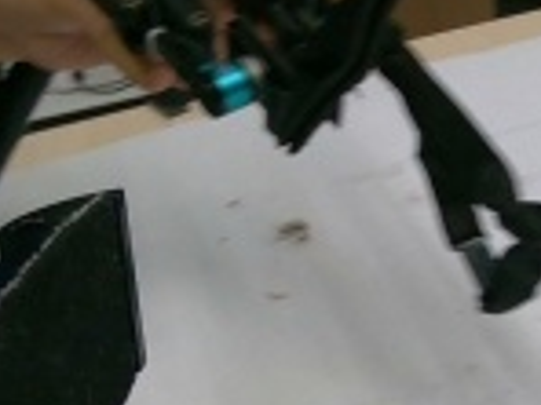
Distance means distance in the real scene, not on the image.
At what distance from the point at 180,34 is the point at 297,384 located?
167 millimetres

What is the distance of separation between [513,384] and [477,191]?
129 millimetres

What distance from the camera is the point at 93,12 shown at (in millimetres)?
292

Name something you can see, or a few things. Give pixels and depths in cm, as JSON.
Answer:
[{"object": "strap", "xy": [444, 147], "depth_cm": 23.5}]

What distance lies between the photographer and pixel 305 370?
356 millimetres

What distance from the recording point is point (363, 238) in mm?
430

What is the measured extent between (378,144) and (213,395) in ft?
0.734

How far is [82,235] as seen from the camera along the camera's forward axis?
0.087 metres

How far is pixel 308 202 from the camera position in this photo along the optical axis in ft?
1.556

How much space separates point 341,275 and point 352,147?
13.5cm

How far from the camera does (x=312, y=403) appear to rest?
0.338m

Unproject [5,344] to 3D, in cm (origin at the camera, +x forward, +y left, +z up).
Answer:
(7.3, 2.2, -1.2)

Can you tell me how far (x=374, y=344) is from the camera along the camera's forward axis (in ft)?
1.180

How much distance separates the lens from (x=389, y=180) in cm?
47.7

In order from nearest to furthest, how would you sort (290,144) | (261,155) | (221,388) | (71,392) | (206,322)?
(71,392), (290,144), (221,388), (206,322), (261,155)

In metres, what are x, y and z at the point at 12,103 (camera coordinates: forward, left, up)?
(0.376, 0.112, 0.044)

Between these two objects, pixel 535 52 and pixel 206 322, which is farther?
pixel 535 52

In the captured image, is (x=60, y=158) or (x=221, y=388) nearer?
(x=221, y=388)
